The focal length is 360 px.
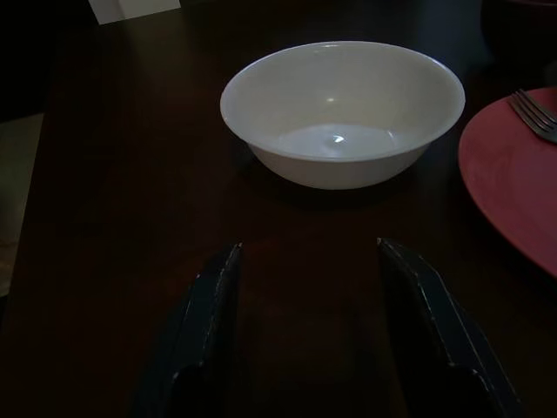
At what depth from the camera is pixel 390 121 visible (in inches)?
10.32

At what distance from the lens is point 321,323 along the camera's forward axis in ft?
0.576

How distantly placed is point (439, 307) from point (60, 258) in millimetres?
228

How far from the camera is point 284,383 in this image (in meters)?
0.158

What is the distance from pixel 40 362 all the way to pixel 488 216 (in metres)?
0.238

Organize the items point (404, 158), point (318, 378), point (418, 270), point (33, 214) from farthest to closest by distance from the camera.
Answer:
point (33, 214) > point (404, 158) > point (318, 378) > point (418, 270)

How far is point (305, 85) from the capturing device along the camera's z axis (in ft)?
0.907

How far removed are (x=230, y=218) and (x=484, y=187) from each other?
15.3 cm

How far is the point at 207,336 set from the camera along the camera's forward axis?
0.069 metres

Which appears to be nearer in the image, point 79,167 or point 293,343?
point 293,343

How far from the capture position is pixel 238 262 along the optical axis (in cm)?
10.3

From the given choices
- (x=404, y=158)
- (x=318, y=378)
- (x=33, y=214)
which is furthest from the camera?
(x=33, y=214)

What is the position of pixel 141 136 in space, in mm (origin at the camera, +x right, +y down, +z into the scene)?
(-121, -63, 307)

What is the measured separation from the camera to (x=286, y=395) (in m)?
0.155

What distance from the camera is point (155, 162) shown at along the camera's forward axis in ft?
0.917

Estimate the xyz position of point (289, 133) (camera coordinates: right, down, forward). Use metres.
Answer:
(0.006, -0.057, 0.271)

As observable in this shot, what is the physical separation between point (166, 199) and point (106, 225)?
0.139 feet

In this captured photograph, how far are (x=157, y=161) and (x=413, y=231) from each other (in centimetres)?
19.4

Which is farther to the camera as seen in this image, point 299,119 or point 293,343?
point 299,119

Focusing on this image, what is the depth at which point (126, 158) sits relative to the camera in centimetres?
28.8

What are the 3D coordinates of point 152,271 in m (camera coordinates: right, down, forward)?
(-0.075, 0.036, 0.209)

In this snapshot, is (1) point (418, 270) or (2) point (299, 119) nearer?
(1) point (418, 270)

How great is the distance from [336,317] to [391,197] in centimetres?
9.1
